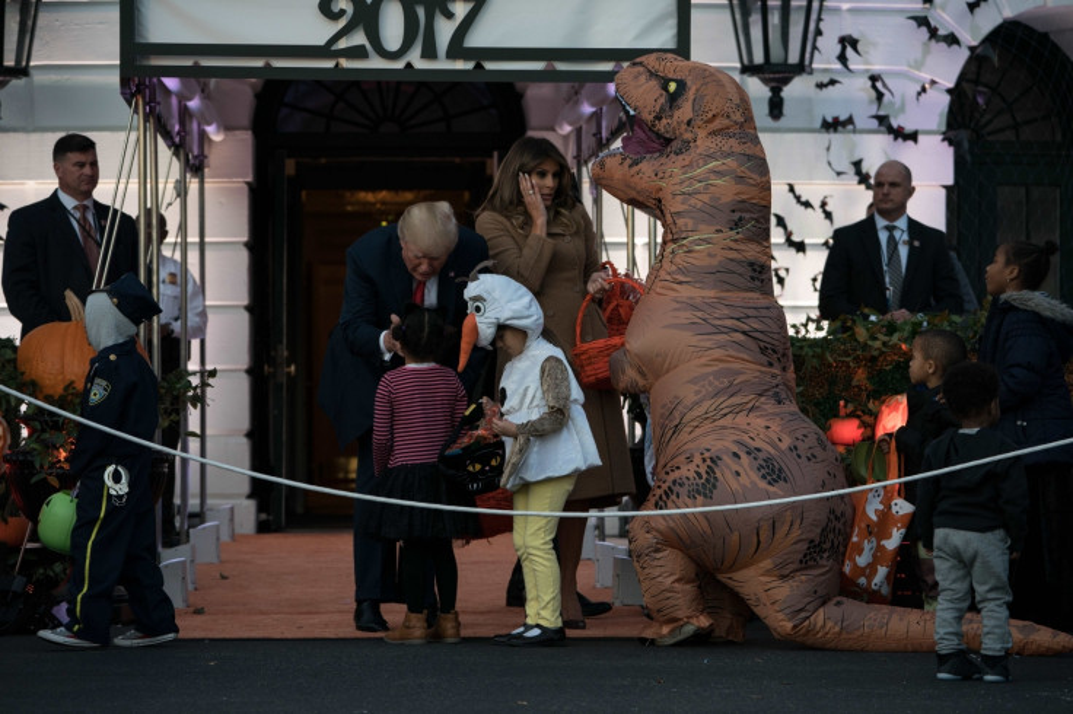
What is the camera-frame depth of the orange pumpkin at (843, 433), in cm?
1169.7
